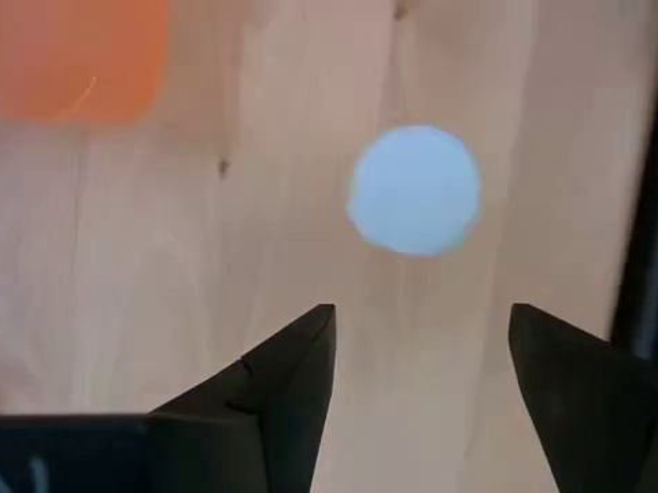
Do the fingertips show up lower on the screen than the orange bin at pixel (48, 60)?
Yes.
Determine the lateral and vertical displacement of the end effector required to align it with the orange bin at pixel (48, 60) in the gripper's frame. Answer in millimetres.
Left 114 millimetres, up 65 millimetres.
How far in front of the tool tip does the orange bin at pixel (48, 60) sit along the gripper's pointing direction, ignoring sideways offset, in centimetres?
Around 5.3 centimetres.
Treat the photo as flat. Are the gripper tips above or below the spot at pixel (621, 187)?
Below.
